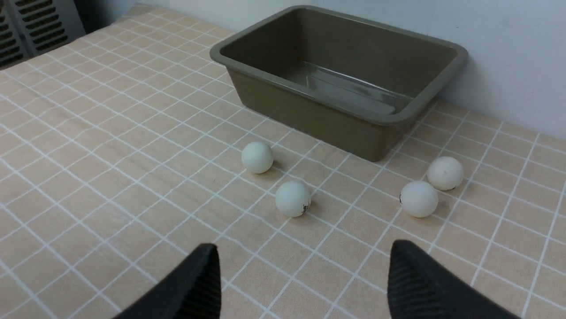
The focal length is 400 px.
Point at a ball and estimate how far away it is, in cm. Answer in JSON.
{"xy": [419, 195], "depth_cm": 42.5}
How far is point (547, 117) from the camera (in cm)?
54.1
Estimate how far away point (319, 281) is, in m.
0.39
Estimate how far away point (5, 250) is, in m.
0.43
